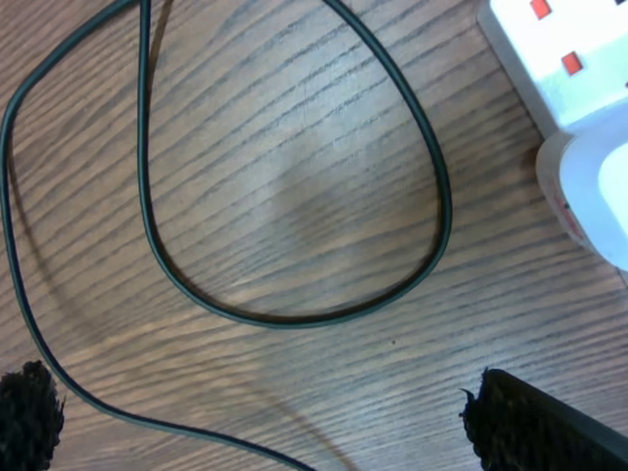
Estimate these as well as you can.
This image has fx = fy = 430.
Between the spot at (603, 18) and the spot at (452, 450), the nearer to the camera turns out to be the spot at (603, 18).
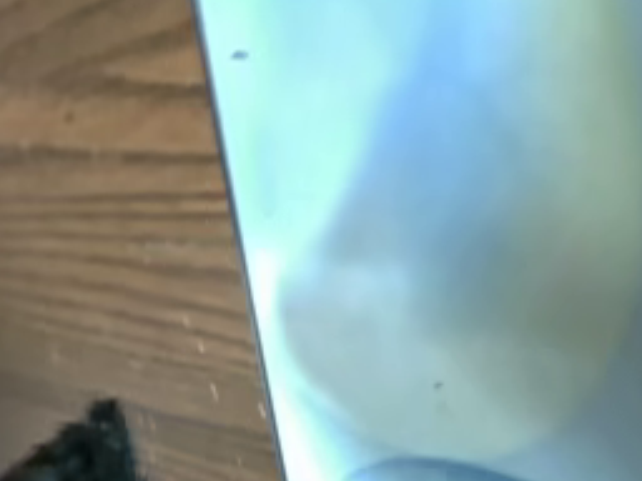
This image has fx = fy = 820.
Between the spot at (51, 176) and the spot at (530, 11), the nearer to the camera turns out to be the spot at (530, 11).
